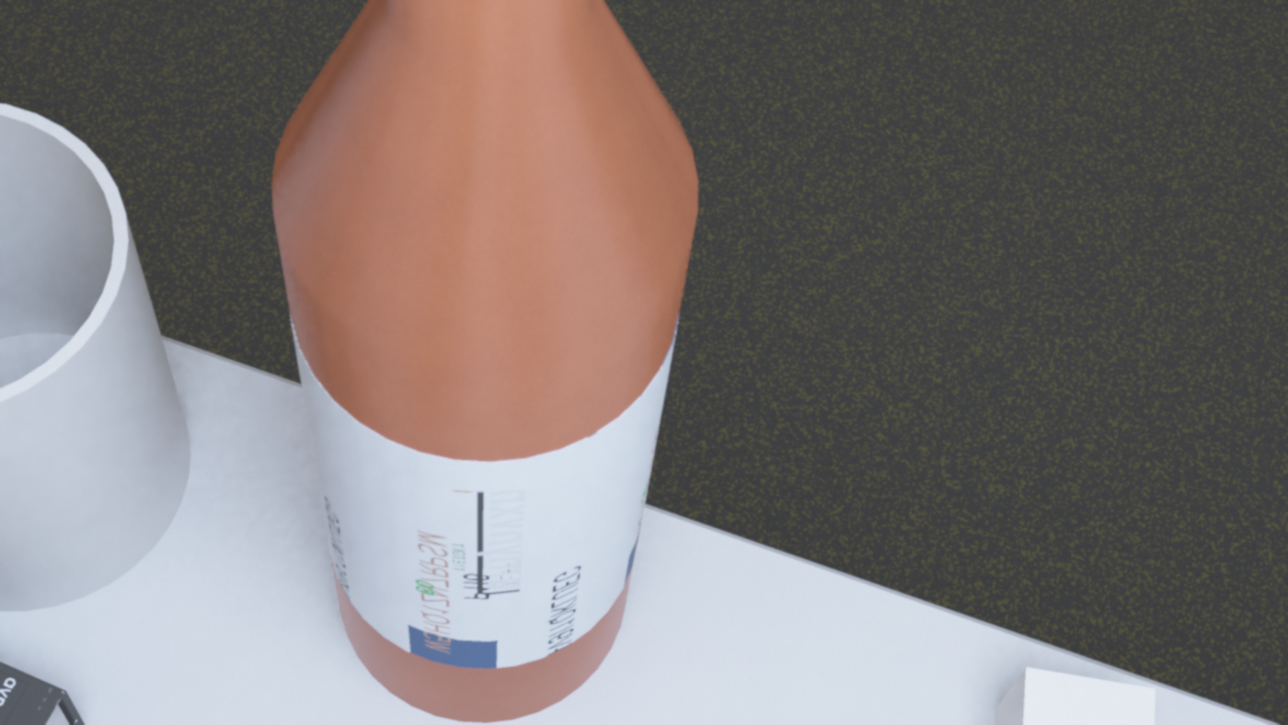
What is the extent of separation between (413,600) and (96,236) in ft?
0.416

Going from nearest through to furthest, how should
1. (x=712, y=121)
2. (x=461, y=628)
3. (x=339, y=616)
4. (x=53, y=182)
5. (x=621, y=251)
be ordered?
1. (x=621, y=251)
2. (x=461, y=628)
3. (x=53, y=182)
4. (x=339, y=616)
5. (x=712, y=121)

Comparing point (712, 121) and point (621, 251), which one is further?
point (712, 121)

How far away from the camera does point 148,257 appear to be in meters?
1.430

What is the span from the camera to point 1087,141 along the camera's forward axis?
155.2cm

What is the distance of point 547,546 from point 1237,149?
1.293m

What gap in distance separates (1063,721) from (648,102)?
0.218m

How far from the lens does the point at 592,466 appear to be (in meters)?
0.368

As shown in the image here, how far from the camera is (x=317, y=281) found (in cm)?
32.2

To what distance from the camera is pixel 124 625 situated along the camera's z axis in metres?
0.487

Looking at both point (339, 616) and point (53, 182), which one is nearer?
point (53, 182)

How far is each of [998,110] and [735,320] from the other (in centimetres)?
30.8

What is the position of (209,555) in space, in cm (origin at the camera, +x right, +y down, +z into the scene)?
(-11.4, 5.1, 49.8)

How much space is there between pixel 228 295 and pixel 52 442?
3.330 feet

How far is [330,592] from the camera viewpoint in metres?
0.495

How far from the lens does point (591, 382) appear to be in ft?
1.101

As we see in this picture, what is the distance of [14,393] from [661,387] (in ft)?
0.454

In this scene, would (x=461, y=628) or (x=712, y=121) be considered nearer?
(x=461, y=628)

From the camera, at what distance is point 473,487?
36.0 centimetres

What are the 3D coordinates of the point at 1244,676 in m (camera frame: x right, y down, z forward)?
(0.423, 0.221, 1.331)

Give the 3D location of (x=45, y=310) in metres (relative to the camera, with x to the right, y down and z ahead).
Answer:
(-0.162, -0.014, 0.511)

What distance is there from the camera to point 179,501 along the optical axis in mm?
503

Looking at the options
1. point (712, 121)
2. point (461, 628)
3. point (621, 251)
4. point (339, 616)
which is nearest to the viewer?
point (621, 251)
